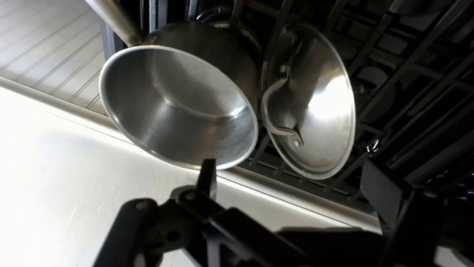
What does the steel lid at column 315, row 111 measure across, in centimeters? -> 10.7 cm.
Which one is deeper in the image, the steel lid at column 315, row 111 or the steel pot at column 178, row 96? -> The steel pot.
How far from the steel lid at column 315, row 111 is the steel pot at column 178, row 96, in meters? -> 0.218 m.
